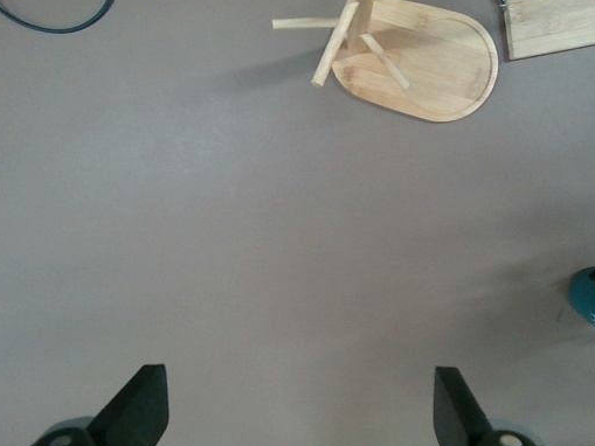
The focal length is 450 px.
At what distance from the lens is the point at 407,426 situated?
0.677m

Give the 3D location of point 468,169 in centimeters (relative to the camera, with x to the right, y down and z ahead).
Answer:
(23.2, -7.2, 59.9)

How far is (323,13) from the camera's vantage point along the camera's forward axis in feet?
1.925

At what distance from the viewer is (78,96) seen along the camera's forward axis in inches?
25.36

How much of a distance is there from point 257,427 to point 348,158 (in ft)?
1.431

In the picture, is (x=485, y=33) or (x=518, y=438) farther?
(x=485, y=33)

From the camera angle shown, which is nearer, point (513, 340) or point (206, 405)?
point (513, 340)

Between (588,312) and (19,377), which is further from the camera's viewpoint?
(19,377)

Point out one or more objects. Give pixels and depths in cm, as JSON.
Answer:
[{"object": "rack", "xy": [442, 67], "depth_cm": 57.2}]

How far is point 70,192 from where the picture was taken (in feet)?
2.199

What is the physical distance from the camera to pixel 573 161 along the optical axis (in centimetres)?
58.1

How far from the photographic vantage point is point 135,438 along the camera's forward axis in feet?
0.428

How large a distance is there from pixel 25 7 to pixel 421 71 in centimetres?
53.7

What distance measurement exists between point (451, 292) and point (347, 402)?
229 mm

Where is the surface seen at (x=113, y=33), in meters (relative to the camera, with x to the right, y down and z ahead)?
(-0.246, -0.256, 0.624)

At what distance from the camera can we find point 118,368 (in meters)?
0.713

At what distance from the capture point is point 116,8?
0.618 metres

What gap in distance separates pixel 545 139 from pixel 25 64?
71.5 centimetres
